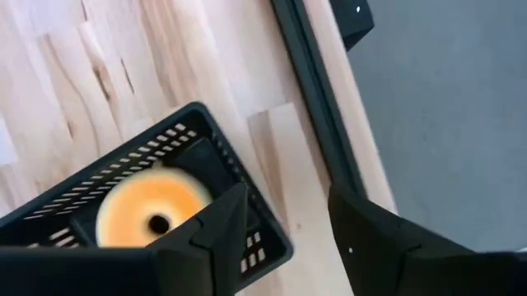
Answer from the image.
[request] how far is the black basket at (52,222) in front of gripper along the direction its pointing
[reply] Around 65 millimeters
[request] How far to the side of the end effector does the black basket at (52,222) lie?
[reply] Left: 164 millimeters
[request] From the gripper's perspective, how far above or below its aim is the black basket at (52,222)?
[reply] Down: 61 millimeters
